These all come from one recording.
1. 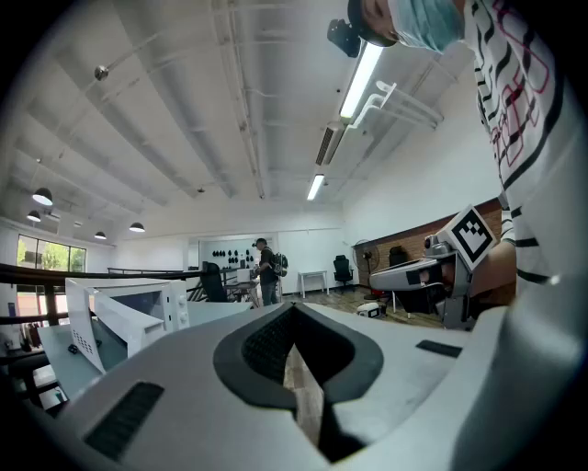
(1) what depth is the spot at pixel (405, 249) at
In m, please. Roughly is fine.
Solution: 2.7 m
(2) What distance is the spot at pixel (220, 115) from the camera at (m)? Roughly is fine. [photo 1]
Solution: 1.9 m
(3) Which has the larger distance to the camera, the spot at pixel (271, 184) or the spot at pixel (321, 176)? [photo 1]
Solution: The spot at pixel (271, 184)
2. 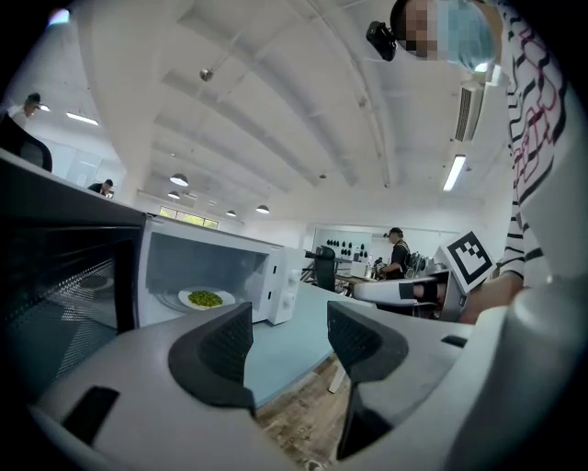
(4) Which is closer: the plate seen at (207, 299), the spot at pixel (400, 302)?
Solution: The spot at pixel (400, 302)
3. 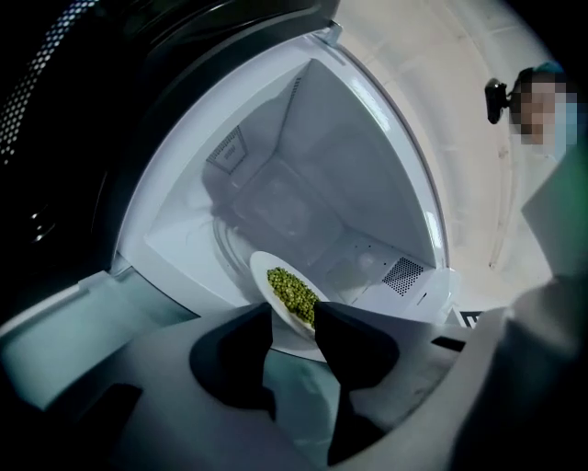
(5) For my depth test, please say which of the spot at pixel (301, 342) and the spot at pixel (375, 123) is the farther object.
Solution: The spot at pixel (301, 342)
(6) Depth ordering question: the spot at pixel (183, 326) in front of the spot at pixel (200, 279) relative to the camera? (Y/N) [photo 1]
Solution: Y
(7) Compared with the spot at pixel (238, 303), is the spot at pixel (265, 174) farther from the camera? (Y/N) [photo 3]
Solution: Y
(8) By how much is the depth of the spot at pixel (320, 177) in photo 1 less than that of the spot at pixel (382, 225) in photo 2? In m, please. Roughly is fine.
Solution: 0.6 m
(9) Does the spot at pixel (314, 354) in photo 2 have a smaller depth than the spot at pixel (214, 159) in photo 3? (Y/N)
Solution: N
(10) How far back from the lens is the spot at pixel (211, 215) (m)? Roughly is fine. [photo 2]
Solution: 5.3 m
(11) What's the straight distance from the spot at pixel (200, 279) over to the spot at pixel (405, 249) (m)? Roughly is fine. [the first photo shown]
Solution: 4.0 m
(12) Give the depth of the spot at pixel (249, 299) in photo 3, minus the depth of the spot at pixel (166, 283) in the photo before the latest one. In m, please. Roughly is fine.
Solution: -0.2 m
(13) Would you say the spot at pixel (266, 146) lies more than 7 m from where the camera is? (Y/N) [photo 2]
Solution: N
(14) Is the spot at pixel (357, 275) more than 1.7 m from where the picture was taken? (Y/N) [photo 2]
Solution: Y
